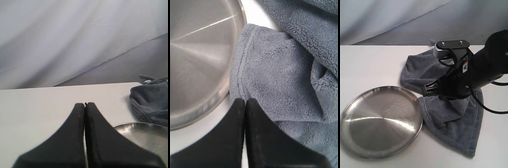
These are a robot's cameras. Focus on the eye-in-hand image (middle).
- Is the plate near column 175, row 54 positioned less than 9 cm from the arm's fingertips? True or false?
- False.
